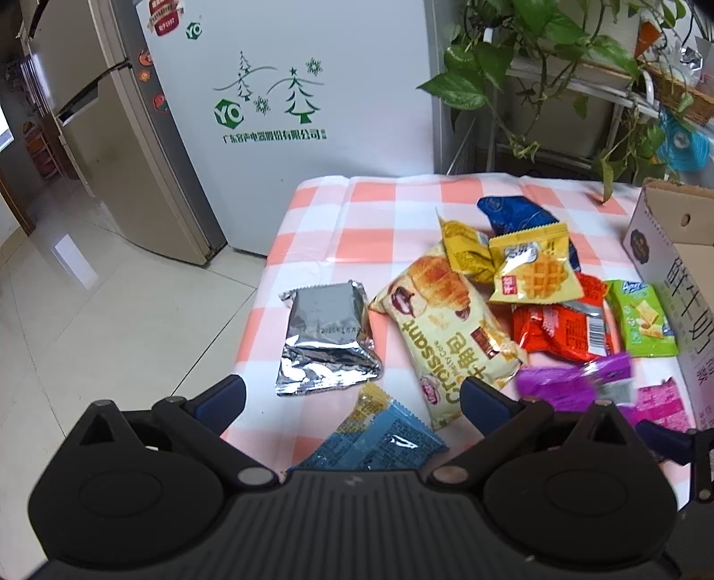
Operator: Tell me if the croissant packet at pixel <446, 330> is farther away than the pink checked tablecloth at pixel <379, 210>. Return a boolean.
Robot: false
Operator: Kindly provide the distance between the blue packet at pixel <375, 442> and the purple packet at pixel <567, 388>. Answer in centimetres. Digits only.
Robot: 12.8
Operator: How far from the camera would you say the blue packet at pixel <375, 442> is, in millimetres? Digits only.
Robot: 184
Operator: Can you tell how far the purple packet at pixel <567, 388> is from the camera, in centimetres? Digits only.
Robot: 17.7
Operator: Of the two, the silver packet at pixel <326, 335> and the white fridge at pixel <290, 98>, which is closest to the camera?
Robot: silver packet
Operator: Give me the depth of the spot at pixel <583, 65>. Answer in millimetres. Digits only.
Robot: 258
